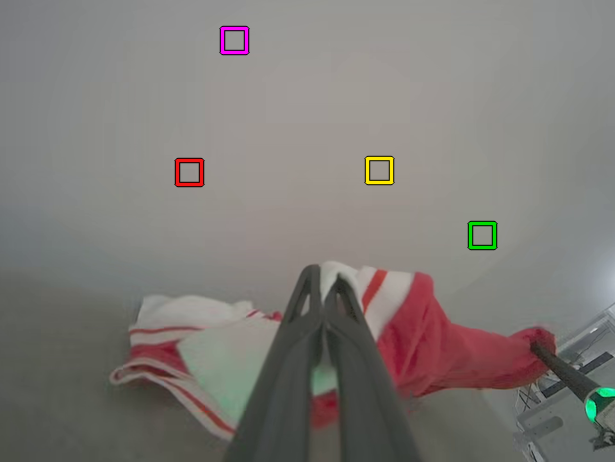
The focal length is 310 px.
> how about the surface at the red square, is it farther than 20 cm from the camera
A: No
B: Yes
B: Yes
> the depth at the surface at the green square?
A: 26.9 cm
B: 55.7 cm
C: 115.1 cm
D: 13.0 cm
B: 55.7 cm
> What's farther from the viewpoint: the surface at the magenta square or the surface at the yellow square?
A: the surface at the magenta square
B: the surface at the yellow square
B: the surface at the yellow square
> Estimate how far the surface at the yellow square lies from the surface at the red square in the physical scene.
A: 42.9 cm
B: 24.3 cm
B: 24.3 cm
